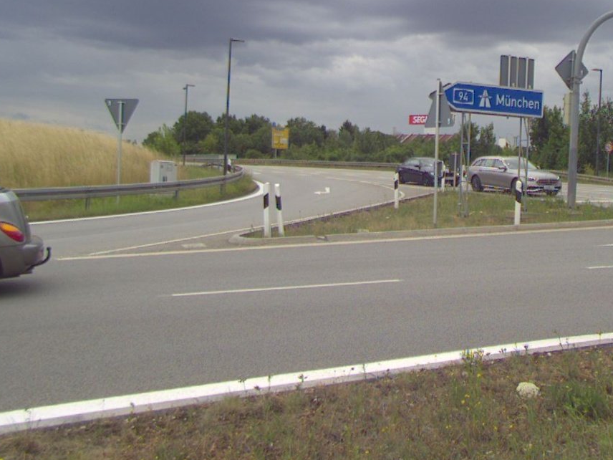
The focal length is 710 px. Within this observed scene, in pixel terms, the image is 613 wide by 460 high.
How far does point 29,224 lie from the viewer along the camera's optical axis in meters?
8.09

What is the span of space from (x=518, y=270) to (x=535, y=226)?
226 inches

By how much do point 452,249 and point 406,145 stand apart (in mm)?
66121

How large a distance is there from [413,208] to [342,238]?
771 centimetres

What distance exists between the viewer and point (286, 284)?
28.0ft

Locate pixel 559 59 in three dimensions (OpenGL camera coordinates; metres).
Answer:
(7.20, 4.65, -19.11)

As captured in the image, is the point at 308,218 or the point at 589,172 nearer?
the point at 308,218

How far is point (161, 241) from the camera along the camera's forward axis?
12.7m

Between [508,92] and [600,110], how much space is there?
111ft

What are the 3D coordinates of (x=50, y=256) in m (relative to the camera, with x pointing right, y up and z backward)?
(-2.80, -0.27, -8.23)

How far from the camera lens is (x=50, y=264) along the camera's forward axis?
818 centimetres

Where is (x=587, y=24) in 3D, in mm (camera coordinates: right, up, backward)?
(8305, 5792, -19678)

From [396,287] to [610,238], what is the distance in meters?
6.66

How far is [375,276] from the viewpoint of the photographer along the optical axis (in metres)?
9.14

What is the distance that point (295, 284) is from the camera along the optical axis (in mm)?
8553

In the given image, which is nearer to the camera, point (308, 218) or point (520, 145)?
point (308, 218)

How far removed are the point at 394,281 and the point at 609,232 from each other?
24.0ft

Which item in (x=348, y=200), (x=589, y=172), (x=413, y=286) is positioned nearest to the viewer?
(x=413, y=286)

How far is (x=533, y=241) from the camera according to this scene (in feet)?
40.8

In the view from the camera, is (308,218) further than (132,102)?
No

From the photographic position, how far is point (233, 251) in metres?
11.6

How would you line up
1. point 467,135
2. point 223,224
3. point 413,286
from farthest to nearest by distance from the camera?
point 467,135
point 223,224
point 413,286

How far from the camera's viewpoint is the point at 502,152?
59.1 m
